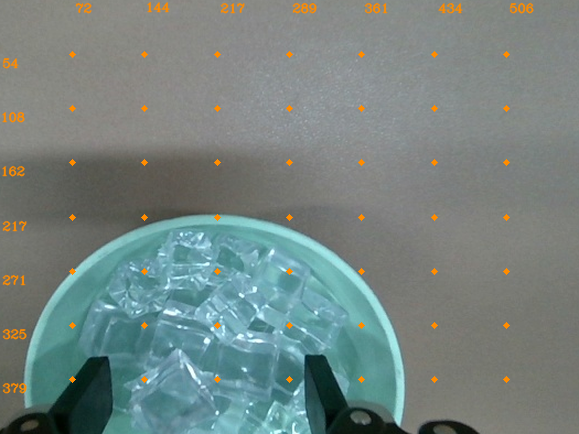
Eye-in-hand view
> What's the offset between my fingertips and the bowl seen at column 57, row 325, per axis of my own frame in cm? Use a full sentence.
For the jaws to reach the bowl seen at column 57, row 325, they need to travel 5.5 centimeters left, 2.1 centimeters up and 0.5 centimeters back.
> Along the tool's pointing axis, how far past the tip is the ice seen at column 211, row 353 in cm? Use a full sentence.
The approach-axis offset between the TCP and the ice seen at column 211, row 353 is 1.7 centimeters.
